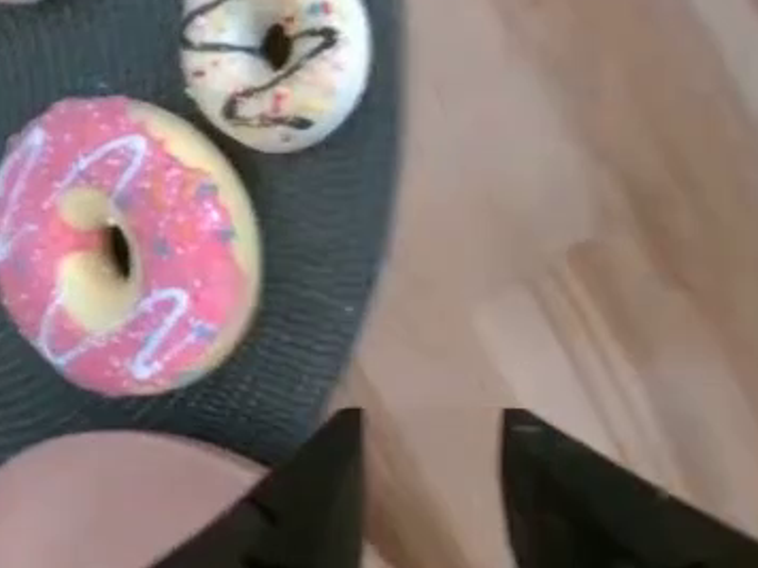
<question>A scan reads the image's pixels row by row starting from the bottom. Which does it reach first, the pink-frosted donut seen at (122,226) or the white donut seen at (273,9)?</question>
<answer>the pink-frosted donut</answer>
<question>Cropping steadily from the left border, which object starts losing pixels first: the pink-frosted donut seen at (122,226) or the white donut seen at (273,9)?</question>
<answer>the pink-frosted donut</answer>
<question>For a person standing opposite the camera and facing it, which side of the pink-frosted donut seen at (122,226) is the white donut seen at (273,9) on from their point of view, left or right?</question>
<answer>left</answer>
